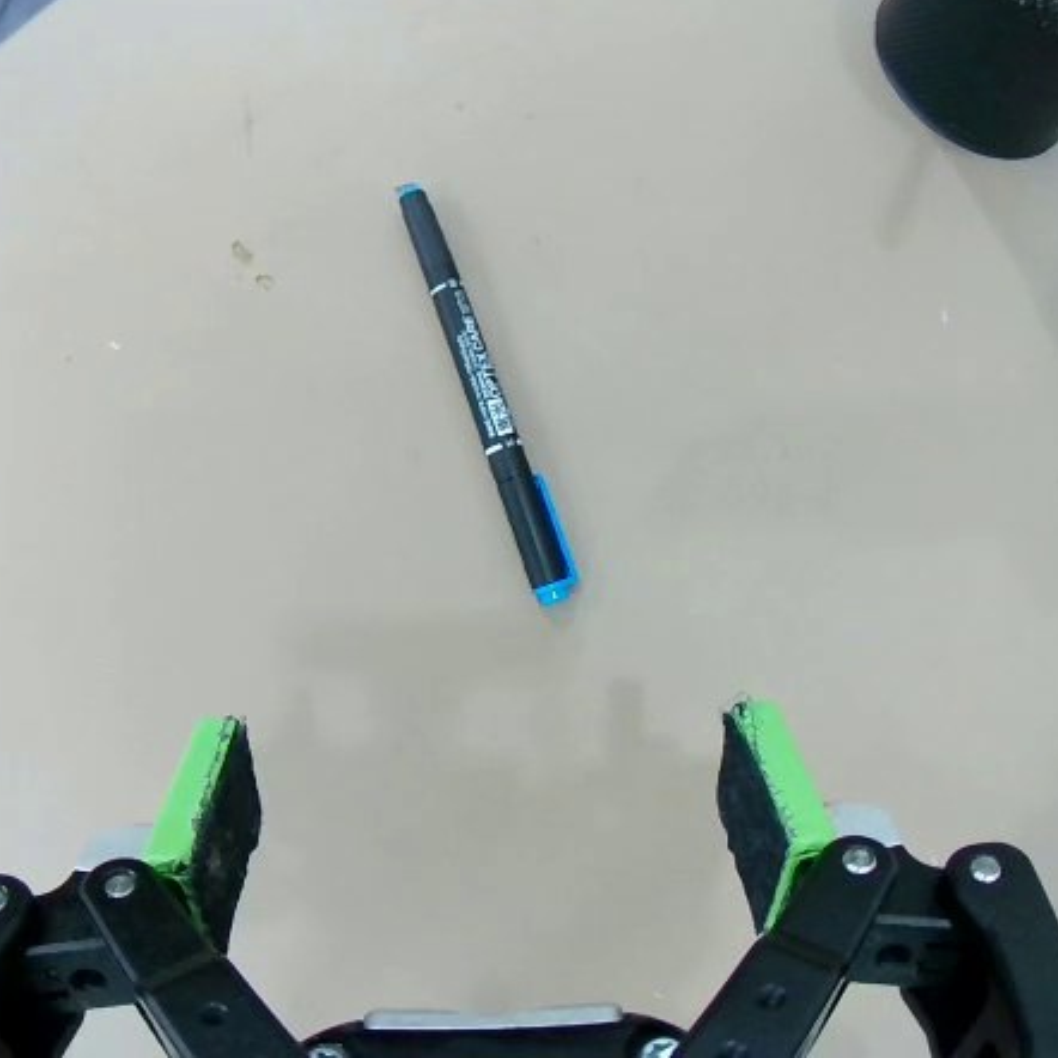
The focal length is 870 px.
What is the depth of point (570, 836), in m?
0.237
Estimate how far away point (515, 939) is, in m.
0.236
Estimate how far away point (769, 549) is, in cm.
23.8
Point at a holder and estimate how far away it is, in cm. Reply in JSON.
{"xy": [1035, 22], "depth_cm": 17.2}
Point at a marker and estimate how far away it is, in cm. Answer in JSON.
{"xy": [484, 396], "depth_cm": 24.4}
